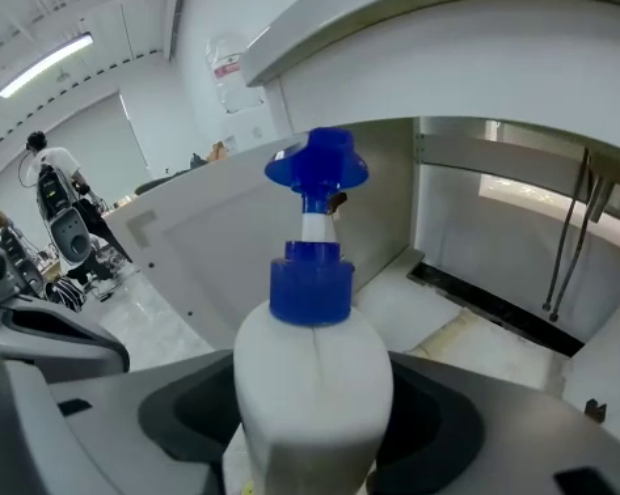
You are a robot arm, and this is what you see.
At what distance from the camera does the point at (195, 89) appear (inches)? The point at (195, 89) sits about 73.1 in away.
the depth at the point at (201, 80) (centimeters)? It's roughly 161.3 cm from the lens.
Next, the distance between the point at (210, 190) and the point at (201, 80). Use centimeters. Just about 246.6 cm.
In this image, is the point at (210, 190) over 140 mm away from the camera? yes
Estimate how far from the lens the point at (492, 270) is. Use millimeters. The point at (492, 270) sits about 522 mm away.
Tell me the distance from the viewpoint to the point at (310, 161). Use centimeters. It's 6.3 cm away.
